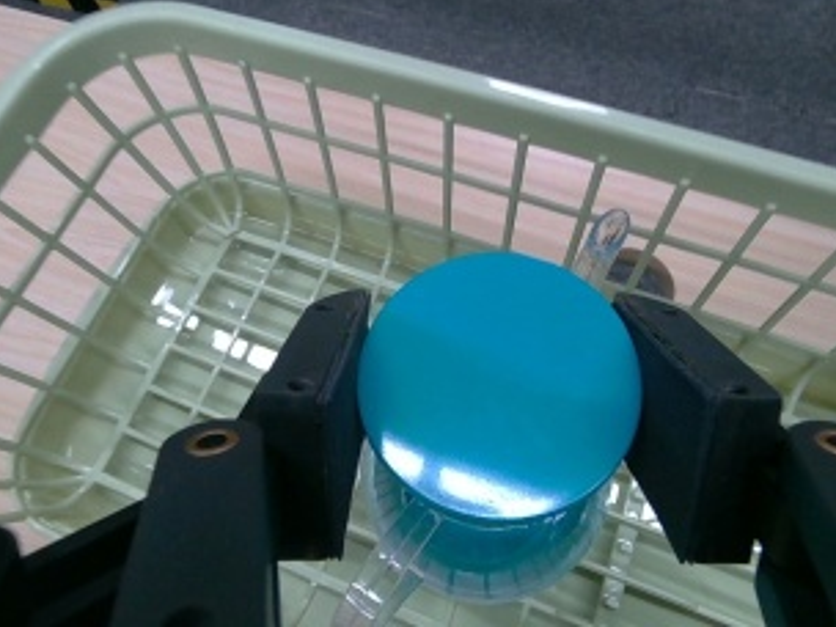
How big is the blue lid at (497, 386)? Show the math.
True size ≈ 3.8 cm
Opposite edges: (361, 386), (639, 386)
Size in the image = 639 − 361 = 278 px
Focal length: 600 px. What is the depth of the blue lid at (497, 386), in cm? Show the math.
Depth = focal length × true size / size in the image = 600 × 3.8 / 278 = 8.2 cm
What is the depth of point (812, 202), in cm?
19.7
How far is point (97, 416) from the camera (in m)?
0.300
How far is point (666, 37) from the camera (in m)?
1.216
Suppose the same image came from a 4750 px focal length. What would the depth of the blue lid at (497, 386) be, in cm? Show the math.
Depth = focal length × true size / size in the image = 4750 × 3.8 / 278 = 64.9 cm
